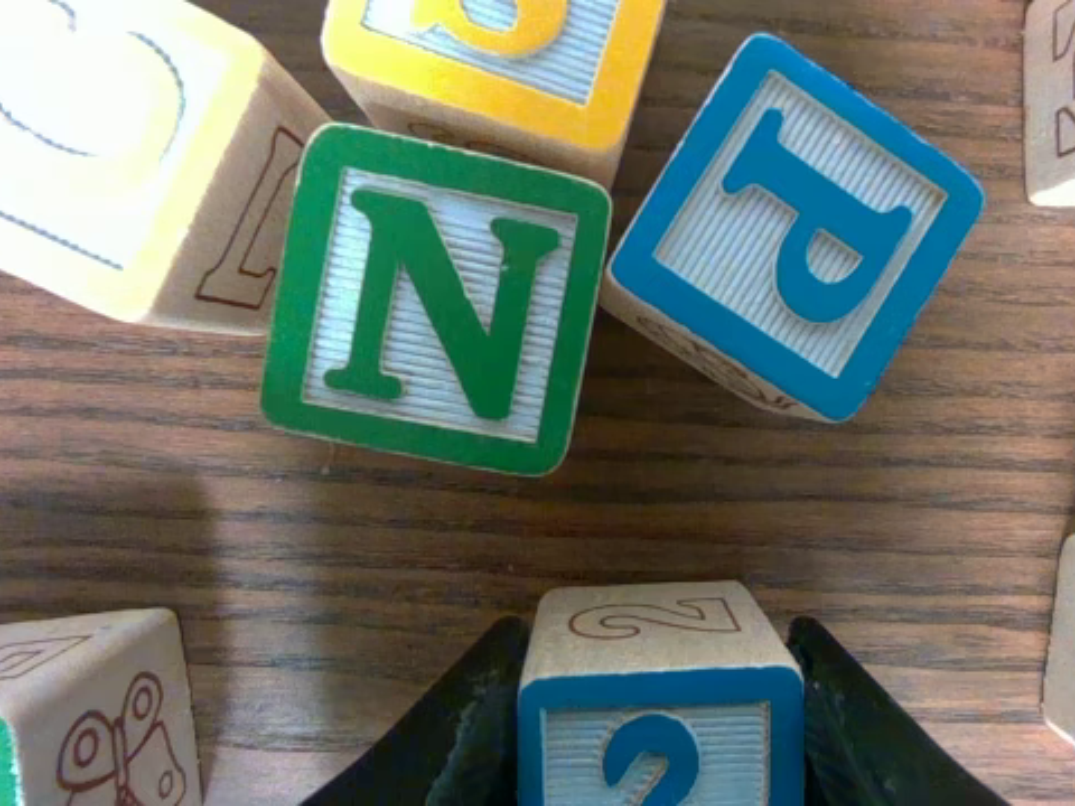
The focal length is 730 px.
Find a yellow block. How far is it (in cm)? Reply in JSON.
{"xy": [500, 77], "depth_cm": 7.0}
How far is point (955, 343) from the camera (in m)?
0.107
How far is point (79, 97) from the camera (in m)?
0.065
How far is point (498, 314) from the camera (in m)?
0.070
